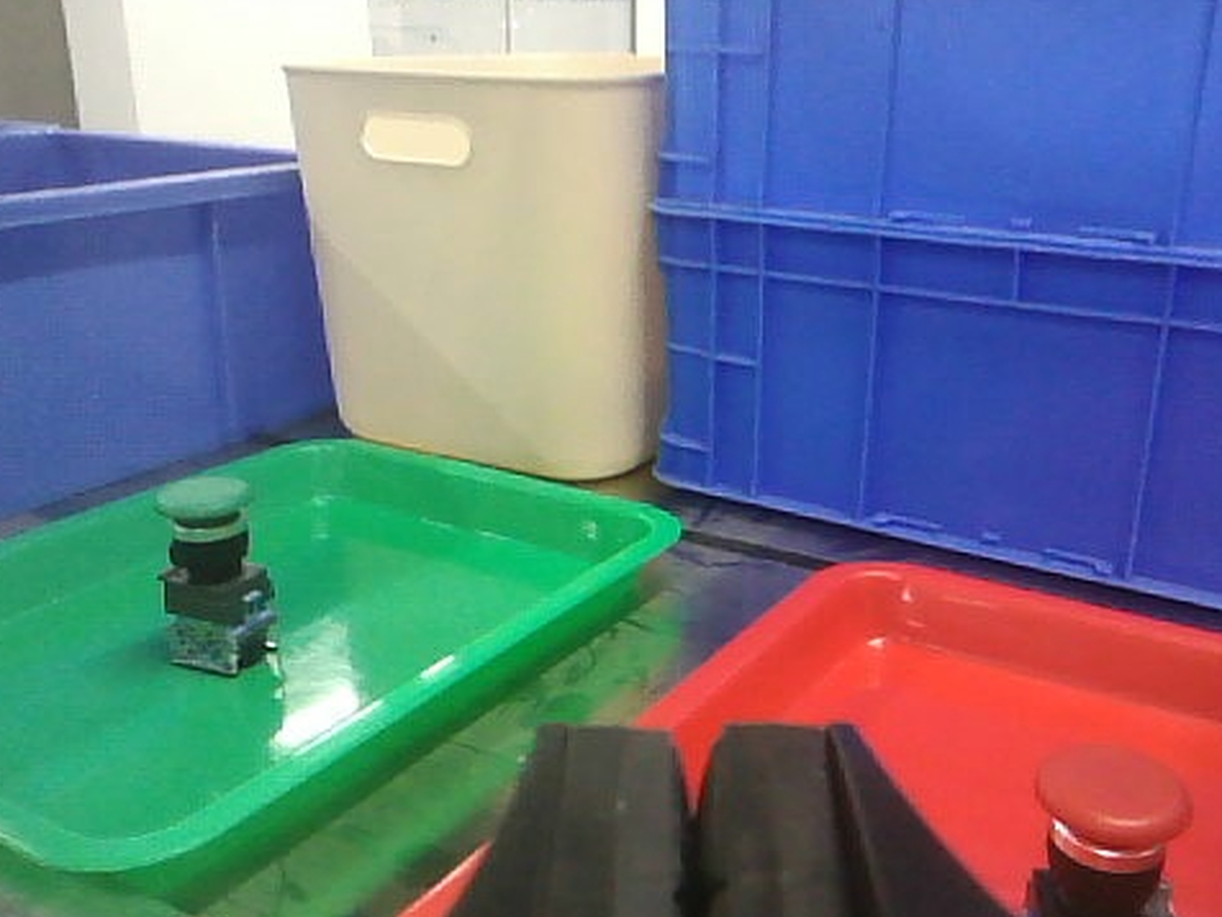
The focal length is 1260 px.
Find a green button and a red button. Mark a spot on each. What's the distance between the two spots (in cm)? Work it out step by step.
Green button: at (196, 502), depth ≈ 50.5 cm
Red button: at (1107, 792), depth ≈ 32.0 cm
Offset in the image plane ≈ 31.0 cm
Depth offset = 50.5 - 32.0 = 18.5 cm
Total distance = sqrt(offset in the image plane^2 + depth offset^2) = sqrt(31.0^2 + 18.5^2) = 36.1 cm
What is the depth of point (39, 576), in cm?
58.3
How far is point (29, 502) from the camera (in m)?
0.70
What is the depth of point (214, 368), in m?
0.78
